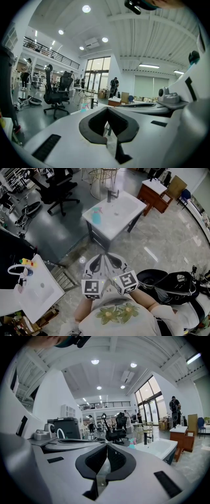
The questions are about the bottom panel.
Which is nearest the camera out of the bottle near 132,442 and the point at 143,440?
the bottle near 132,442
Which is nearest the camera out of the point at 98,391 and the point at 70,415?
the point at 70,415
Which is nearest the camera out of the point at 81,399 and the point at 144,405?
the point at 144,405
Which is nearest the camera out of the point at 81,405 and the point at 140,439?
the point at 140,439
For the log: distance between the point at 98,391 and the point at 144,405? Round it.
5.6 m
